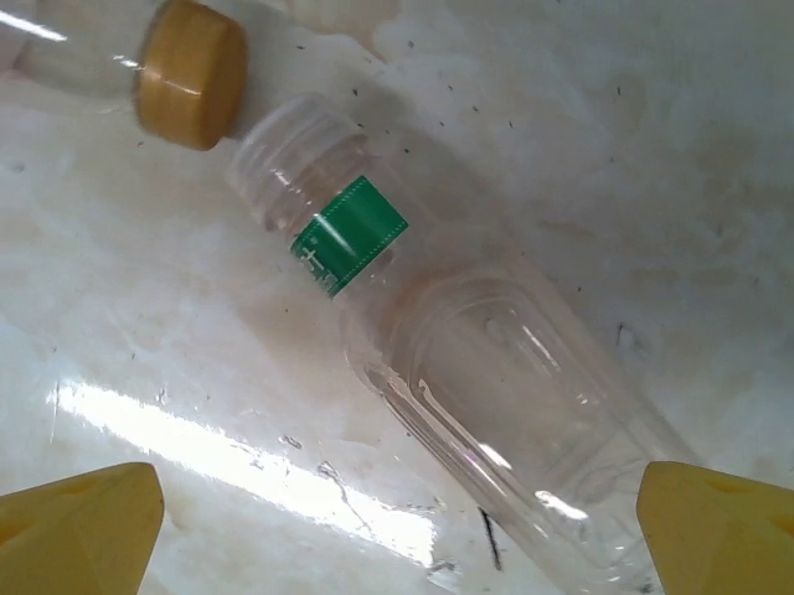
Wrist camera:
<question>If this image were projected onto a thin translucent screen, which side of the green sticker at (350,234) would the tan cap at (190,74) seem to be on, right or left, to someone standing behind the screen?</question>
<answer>right</answer>
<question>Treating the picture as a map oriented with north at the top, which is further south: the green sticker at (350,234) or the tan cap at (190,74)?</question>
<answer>the green sticker</answer>
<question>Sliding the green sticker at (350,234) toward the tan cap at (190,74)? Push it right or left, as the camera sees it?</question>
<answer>left</answer>
